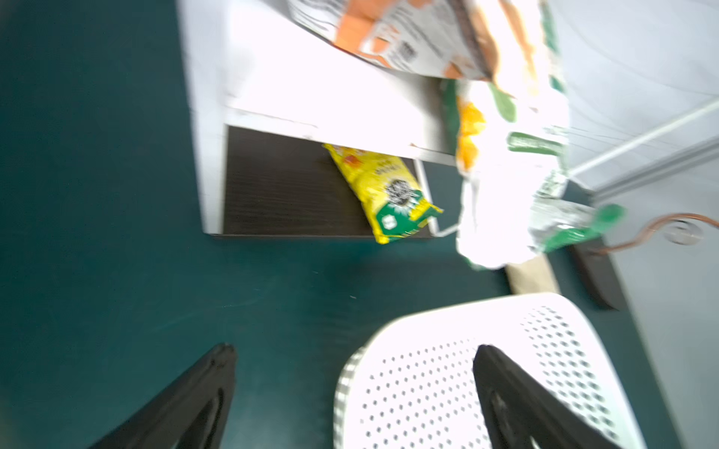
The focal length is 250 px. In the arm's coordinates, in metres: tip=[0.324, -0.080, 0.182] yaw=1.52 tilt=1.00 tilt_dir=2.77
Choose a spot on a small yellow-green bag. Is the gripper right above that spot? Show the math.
Small yellow-green bag: at (398, 209)
Where the gripper would land: (273, 353)
Error right in the image ≈ 0.117 m
Error up in the image ≈ 0.144 m
Image right, in the arm's axes = (cos(yaw), sin(yaw)) = (cos(1.52), sin(1.52)) = (0.051, 0.999)
Image up, in the arm's axes = (-sin(yaw), cos(yaw)) = (-0.999, 0.051)
Move = error right × image right + error up × image up = 0.117 × (0.051, 0.999) + 0.144 × (-0.999, 0.051) = (-0.138, 0.124) m
Goal = tip + move = (0.324, -0.080) + (-0.138, 0.124) = (0.186, 0.044) m
Distance to move = √((-0.138)² + 0.124²) = 0.186 m
Lined up (within 0.02 m)? 0.186 ≥ 0.02, so no
